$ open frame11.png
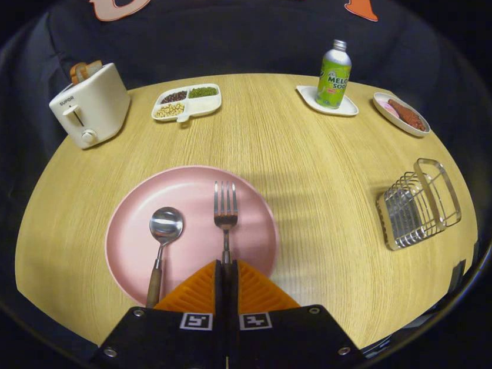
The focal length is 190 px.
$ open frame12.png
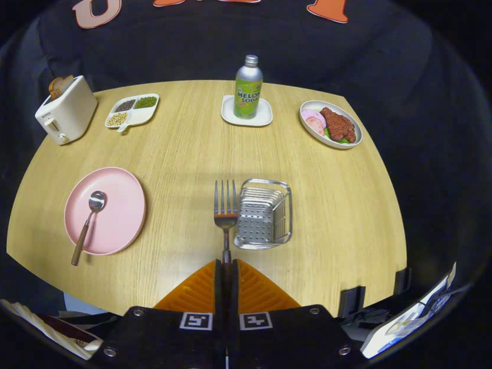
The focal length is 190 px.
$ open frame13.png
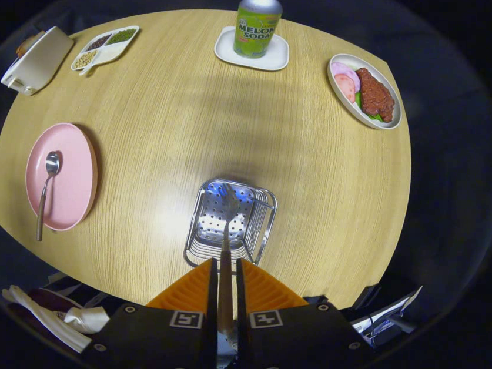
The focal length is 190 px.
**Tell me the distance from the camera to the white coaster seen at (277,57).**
It's 278 mm away.

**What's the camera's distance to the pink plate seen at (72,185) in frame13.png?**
225 mm, roughly.

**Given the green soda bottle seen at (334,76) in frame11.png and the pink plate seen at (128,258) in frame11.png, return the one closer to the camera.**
The pink plate.

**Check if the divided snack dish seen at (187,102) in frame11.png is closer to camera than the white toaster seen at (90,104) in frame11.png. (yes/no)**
No

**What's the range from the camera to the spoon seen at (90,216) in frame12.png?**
It's 280 mm away.

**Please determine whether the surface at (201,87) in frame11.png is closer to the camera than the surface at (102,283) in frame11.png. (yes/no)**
No

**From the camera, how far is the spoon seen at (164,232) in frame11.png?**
Roughly 207 mm.

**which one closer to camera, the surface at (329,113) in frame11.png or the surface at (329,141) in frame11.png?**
The surface at (329,141) in frame11.png is nearer.

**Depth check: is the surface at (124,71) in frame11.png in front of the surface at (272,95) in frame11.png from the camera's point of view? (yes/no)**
No

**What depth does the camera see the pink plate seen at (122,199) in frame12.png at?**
Its depth is about 327 mm.

